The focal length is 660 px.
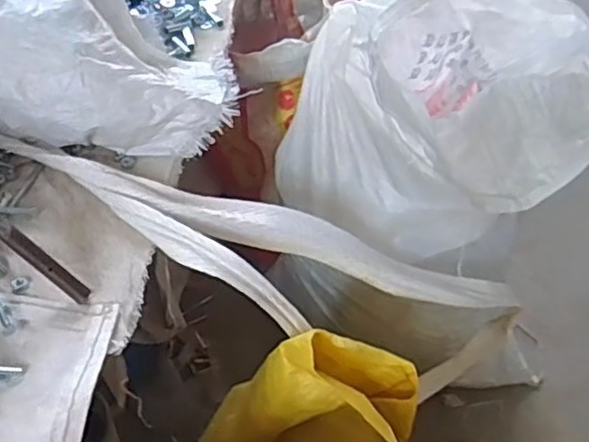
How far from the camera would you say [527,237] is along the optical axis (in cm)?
123.4

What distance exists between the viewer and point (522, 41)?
86.0 centimetres

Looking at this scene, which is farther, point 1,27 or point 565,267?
point 565,267

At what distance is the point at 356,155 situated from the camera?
825 mm

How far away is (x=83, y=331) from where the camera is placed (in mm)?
562

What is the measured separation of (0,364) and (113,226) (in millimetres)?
170

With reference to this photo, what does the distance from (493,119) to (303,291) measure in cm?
38.1

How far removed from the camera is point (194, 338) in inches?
42.71

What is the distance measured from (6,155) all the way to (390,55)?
0.493m

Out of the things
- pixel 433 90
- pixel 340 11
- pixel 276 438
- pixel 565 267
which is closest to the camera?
pixel 276 438

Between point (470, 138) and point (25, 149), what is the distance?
0.508 metres

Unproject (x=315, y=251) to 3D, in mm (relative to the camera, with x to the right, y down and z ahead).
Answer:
(19, 30, 713)

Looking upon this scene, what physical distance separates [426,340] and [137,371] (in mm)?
433

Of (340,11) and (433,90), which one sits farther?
(433,90)

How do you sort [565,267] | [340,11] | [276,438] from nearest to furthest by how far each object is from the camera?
[276,438] < [340,11] < [565,267]

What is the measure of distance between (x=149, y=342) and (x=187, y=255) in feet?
1.535

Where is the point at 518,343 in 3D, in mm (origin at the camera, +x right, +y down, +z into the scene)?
(347, 188, 1097)

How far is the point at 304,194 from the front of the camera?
2.890 feet

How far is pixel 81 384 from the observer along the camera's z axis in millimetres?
517

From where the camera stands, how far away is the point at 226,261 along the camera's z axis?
2.039ft

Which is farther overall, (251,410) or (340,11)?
(340,11)

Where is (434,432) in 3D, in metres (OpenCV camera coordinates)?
(0.201, 0.309, 1.031)

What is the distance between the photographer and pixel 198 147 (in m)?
0.717
